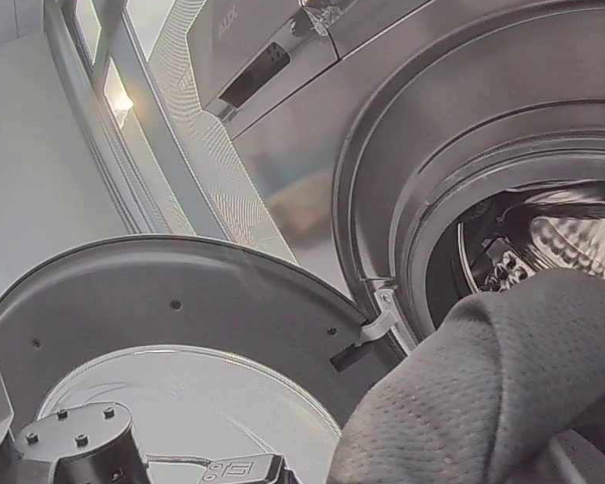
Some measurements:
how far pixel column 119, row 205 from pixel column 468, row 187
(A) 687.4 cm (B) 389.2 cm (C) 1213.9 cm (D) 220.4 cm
B
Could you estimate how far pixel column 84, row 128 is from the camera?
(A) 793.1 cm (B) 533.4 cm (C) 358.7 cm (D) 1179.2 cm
C
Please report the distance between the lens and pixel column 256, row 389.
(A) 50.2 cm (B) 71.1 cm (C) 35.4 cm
C
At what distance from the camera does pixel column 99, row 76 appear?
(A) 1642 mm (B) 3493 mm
B
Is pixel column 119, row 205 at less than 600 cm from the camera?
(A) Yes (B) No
A
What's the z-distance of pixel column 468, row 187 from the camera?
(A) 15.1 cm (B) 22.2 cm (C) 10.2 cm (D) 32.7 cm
B
